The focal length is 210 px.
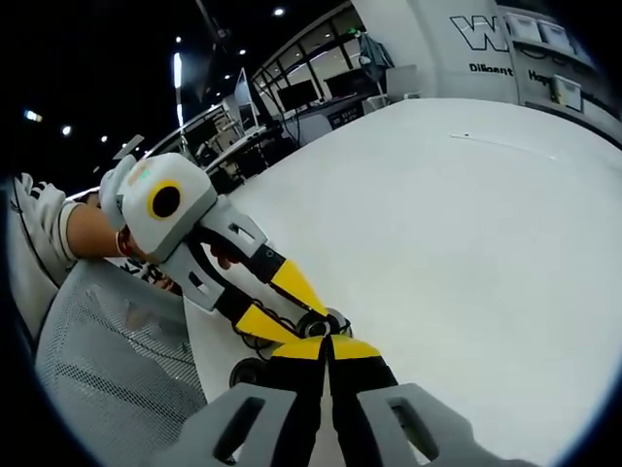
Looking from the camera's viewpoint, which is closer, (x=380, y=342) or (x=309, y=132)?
(x=380, y=342)

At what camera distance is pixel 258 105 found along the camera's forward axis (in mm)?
599

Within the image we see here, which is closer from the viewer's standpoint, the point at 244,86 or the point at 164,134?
the point at 244,86

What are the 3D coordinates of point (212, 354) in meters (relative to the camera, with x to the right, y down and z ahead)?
(-0.111, 0.119, 0.169)

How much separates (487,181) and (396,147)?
0.210 m

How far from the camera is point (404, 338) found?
0.123m

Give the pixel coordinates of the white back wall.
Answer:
[437,44]

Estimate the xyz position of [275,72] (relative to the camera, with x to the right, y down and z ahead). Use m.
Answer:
(-1.032, -3.907, 3.566)

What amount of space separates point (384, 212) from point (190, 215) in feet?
0.651

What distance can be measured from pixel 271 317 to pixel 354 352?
0.066 meters

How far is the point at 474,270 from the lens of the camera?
0.132 meters

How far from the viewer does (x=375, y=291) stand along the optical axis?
161mm

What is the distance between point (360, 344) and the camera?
0.092m

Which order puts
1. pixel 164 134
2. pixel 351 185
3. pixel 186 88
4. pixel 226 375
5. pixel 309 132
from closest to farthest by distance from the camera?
pixel 226 375 → pixel 351 185 → pixel 309 132 → pixel 186 88 → pixel 164 134

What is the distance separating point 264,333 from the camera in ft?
0.408

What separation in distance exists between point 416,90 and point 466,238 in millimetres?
2175

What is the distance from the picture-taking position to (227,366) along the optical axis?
154 mm

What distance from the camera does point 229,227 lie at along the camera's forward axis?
153 mm
